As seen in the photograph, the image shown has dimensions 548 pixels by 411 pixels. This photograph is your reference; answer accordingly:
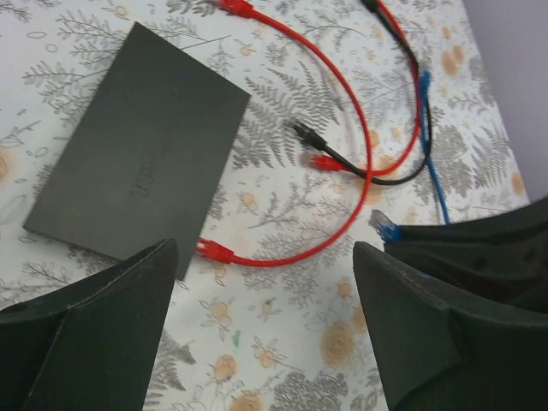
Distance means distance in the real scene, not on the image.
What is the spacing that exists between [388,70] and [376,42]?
3.8 cm

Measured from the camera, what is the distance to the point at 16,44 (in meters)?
0.22

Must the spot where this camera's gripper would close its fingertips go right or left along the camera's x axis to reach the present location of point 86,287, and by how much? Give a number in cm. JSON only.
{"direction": "left", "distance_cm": 4.8}

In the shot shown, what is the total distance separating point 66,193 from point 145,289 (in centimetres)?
12.0

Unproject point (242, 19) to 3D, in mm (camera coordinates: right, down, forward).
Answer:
(-23, -179, 315)

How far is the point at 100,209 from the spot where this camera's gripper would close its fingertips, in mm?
118

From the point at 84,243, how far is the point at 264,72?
22.0 centimetres

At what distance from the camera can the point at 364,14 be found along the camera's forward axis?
1.351 ft

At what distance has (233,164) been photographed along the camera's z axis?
0.29 metres

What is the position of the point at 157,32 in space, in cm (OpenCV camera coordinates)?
(-8.9, -14.3, 26.9)

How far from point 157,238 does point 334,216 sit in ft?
0.60

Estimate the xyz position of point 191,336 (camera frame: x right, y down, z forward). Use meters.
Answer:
(-0.056, 0.095, 0.248)

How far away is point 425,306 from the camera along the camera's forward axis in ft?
0.27

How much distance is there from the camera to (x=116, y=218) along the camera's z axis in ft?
0.69

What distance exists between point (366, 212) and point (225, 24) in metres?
0.23

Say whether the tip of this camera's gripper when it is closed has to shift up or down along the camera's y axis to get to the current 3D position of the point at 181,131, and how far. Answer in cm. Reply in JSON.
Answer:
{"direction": "up", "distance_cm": 7.3}

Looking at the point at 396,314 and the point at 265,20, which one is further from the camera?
the point at 265,20

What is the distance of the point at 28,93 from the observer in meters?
0.22

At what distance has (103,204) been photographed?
0.21 metres

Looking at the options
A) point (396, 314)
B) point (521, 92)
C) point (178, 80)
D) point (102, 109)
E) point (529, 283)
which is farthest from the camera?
point (521, 92)

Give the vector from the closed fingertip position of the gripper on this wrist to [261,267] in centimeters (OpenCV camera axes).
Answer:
(-0.3, 3.0, 12.5)

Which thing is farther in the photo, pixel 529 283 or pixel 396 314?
pixel 529 283

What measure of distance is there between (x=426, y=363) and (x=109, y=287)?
84 millimetres

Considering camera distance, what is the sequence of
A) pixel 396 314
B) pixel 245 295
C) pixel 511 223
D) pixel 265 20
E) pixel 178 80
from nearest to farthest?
1. pixel 396 314
2. pixel 511 223
3. pixel 178 80
4. pixel 245 295
5. pixel 265 20

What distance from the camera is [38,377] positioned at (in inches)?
2.46

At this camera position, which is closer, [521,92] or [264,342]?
[264,342]

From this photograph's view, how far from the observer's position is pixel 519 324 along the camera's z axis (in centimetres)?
5.5
